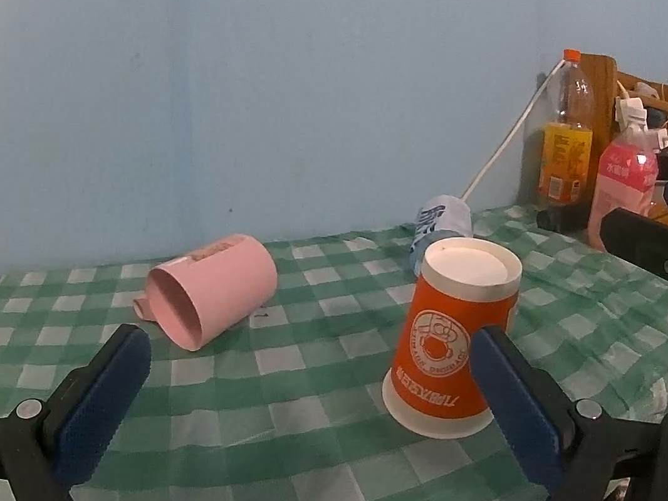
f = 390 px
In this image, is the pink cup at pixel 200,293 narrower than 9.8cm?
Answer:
yep
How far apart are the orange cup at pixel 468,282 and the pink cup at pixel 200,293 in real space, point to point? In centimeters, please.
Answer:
18.2
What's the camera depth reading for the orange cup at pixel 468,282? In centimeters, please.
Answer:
18.2
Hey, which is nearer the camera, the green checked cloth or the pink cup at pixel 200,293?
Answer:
green checked cloth
